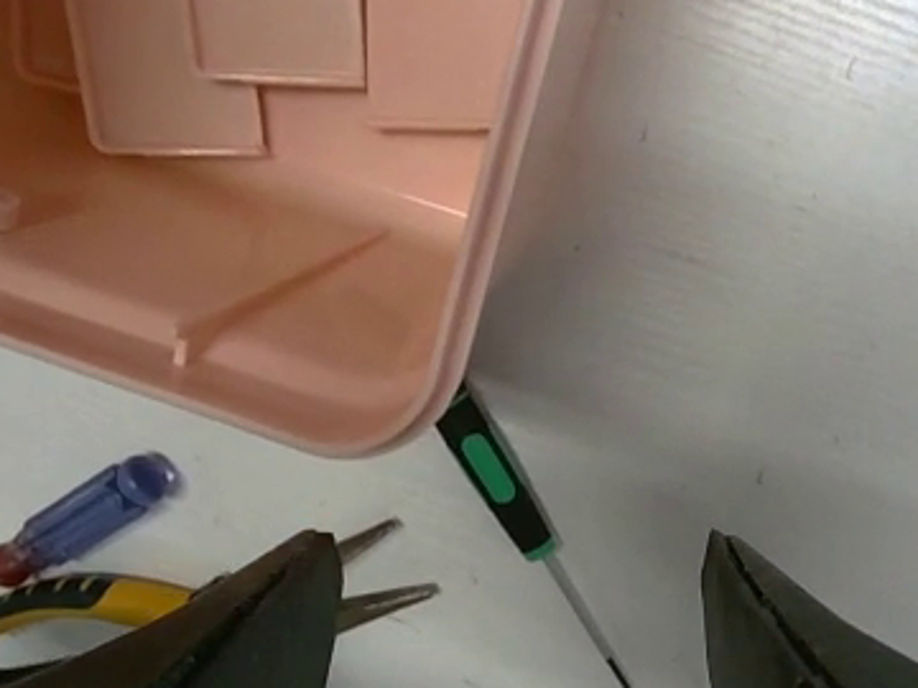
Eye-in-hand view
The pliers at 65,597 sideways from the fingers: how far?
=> Taken left-right from the claw, the pliers at 65,597 is located 15.1 cm left.
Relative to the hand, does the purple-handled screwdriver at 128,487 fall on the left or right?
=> The side of the gripper that the purple-handled screwdriver at 128,487 is on is the left.
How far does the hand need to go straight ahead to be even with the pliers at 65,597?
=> The remaining forward travel before the fingers are even with the pliers at 65,597 is 7.9 cm.
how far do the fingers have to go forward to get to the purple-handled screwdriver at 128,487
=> The approach depth from the fingertips to the purple-handled screwdriver at 128,487 is about 9.5 cm.
